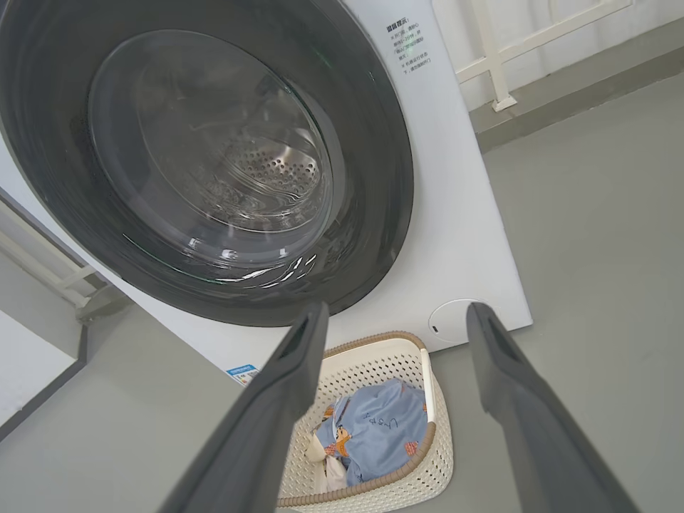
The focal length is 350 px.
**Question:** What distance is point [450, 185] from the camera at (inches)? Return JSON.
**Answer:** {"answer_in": 16.0}

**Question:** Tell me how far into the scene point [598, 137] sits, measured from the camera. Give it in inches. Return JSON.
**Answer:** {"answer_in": 32.3}

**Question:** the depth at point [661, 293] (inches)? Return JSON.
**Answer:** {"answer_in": 18.6}

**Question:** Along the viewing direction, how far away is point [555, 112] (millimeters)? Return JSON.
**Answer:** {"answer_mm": 954}

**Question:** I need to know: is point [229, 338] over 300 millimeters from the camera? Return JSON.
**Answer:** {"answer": true}

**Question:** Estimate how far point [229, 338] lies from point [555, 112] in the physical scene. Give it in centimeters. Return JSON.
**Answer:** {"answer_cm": 103.9}

